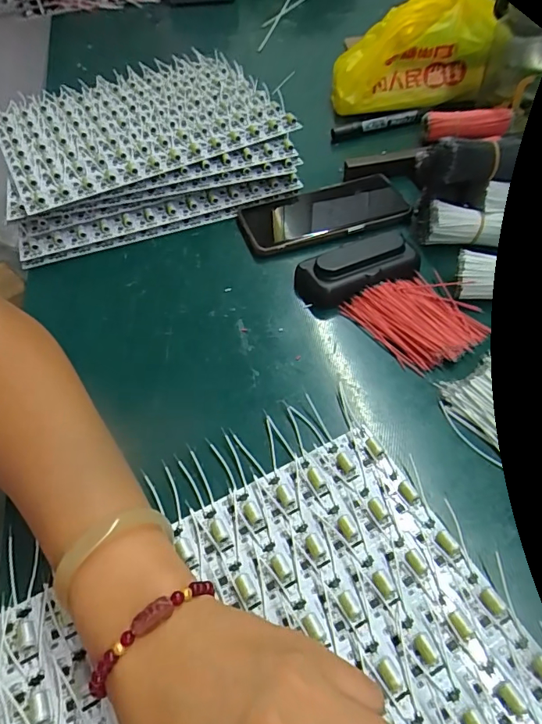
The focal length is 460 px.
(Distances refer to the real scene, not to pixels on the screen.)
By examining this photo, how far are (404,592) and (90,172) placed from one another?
0.455m

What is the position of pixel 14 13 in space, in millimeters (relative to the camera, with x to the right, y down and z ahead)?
(-518, -703, 937)

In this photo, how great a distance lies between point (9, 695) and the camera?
0.770ft

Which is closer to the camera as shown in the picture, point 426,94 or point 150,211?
point 150,211

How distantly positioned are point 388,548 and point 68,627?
183 millimetres

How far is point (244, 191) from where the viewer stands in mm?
486

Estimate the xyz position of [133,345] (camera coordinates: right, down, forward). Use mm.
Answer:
(-113, -14, 381)

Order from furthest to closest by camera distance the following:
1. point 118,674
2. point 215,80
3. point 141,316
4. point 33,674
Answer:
point 215,80, point 141,316, point 33,674, point 118,674

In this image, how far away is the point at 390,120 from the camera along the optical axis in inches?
22.24

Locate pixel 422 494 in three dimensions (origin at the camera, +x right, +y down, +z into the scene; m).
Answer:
(0.094, 0.082, 0.287)

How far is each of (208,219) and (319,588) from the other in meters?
0.365

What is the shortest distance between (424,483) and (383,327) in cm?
13.2

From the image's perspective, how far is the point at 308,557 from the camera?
0.270 metres

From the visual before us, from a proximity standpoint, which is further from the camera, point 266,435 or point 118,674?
point 266,435

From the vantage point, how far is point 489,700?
22.4 centimetres

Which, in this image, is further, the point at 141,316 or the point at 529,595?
the point at 141,316

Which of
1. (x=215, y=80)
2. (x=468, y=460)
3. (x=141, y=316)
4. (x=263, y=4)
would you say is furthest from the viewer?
(x=263, y=4)

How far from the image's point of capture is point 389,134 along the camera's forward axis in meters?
0.568

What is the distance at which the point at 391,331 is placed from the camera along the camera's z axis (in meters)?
0.370

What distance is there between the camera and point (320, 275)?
1.293ft

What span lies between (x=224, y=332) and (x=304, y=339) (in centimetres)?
6.6

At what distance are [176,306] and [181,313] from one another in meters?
0.011

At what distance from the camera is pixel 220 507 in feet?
0.958
